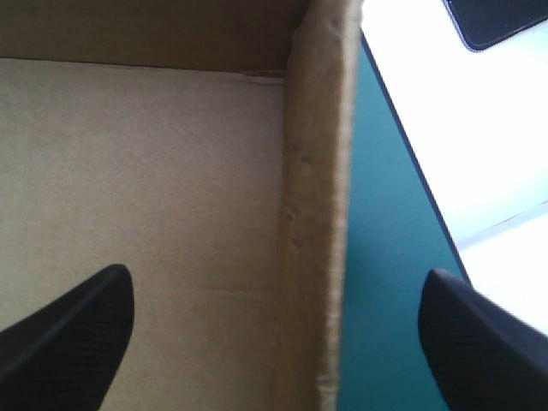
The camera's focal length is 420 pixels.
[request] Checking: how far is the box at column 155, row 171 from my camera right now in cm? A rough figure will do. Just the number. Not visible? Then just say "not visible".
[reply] 19
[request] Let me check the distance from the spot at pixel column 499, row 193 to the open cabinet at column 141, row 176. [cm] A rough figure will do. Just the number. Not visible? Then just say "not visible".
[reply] not visible
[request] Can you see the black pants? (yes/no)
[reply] no
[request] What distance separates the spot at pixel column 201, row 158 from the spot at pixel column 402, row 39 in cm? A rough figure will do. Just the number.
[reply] 11
